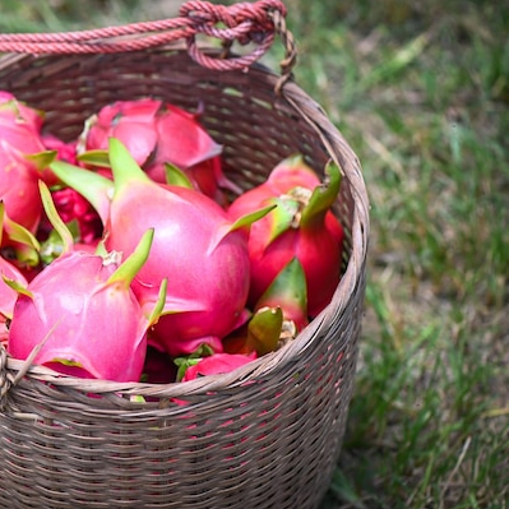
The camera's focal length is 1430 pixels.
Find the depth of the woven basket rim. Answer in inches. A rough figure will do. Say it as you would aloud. thirty-five inches
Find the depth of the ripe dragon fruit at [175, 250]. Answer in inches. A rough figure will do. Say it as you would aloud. thirty-nine inches
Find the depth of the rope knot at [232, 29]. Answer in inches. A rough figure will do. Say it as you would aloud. forty-two inches
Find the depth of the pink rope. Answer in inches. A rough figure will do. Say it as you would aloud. forty-three inches
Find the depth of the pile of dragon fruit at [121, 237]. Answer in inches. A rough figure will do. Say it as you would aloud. forty inches
